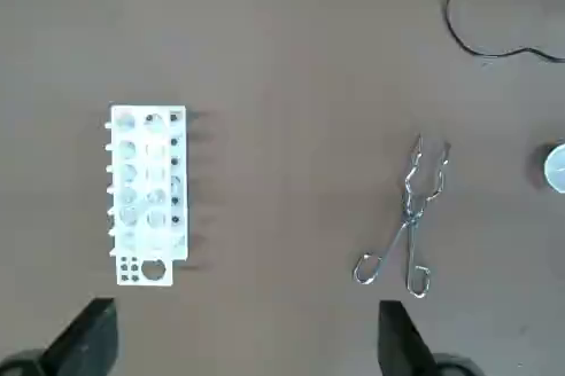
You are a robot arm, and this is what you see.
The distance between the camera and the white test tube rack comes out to 54.0 cm.
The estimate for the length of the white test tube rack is 22.4 cm.
